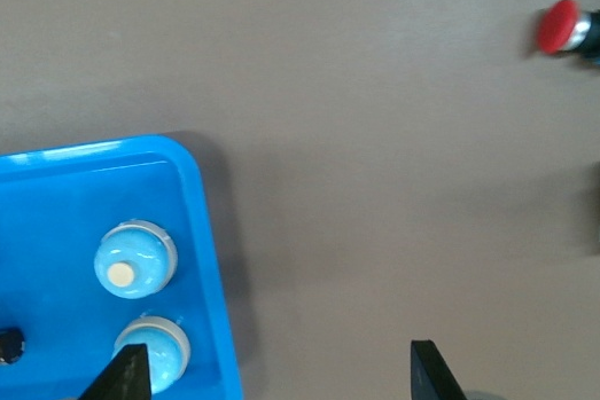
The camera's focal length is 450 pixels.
If the camera had to dodge the bells, which way should it dodge, left or right? right
If the photo were rotated 180 degrees, which side would the bells end up on, left or right? right
